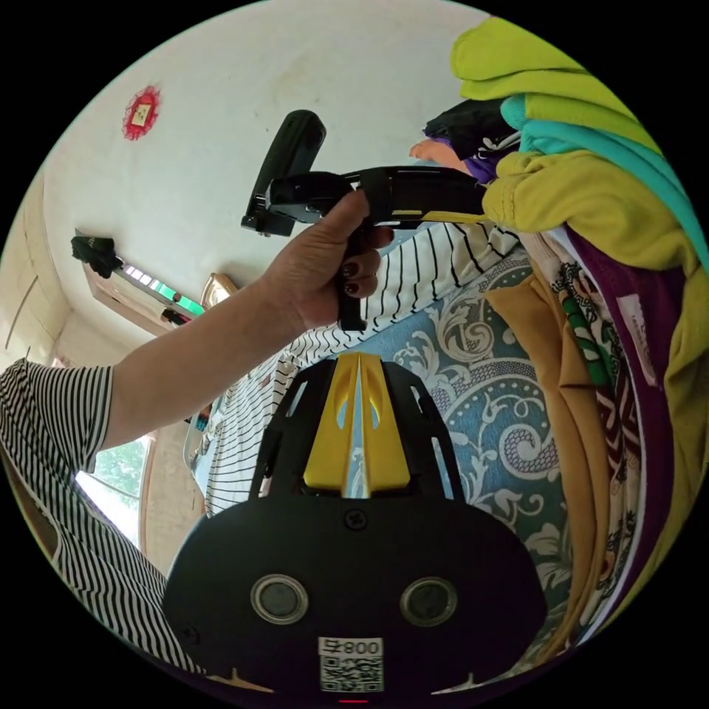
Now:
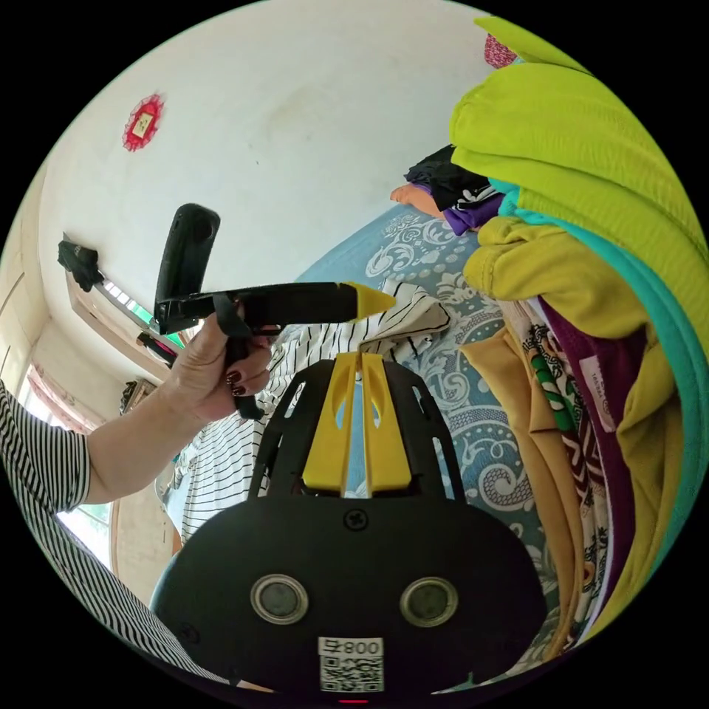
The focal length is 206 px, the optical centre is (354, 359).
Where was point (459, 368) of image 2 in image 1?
[482, 317]
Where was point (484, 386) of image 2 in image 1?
[509, 337]
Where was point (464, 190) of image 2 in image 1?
[485, 138]
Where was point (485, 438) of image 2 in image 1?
[509, 394]
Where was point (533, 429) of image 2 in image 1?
[563, 383]
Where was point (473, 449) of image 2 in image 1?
[495, 406]
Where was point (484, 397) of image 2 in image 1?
[509, 349]
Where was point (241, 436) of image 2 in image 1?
[262, 400]
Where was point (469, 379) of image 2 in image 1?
[493, 329]
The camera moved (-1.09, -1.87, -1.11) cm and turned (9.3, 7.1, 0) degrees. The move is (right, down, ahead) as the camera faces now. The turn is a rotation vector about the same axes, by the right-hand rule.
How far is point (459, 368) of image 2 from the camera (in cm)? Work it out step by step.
Same point in image 1: (482, 317)
Lens distortion: too large to triangulate
Depth ≈ 19.5 cm
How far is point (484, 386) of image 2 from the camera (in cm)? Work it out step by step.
Same point in image 1: (509, 337)
Lens distortion: too large to triangulate
Depth ≈ 16.9 cm
